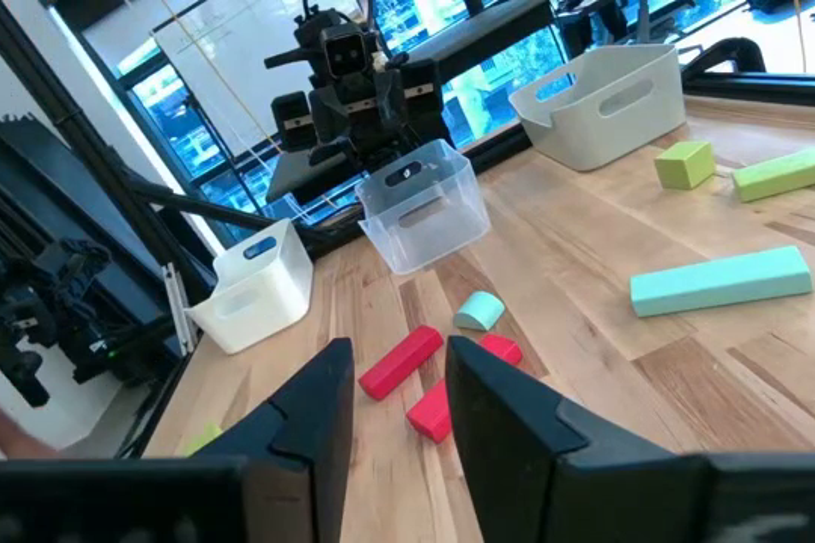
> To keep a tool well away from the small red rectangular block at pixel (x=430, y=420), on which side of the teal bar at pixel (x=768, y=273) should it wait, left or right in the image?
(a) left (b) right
(b) right
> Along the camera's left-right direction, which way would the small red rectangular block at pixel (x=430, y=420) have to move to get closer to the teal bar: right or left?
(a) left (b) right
(b) right
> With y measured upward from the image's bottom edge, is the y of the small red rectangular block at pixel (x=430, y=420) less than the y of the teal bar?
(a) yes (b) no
(a) yes
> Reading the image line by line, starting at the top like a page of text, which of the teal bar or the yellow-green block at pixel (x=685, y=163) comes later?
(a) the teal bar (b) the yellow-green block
(a) the teal bar
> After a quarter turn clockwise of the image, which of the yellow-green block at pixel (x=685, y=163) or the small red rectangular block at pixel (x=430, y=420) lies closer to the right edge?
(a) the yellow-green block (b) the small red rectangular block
(a) the yellow-green block
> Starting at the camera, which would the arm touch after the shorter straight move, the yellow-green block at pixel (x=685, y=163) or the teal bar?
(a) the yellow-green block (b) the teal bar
(b) the teal bar
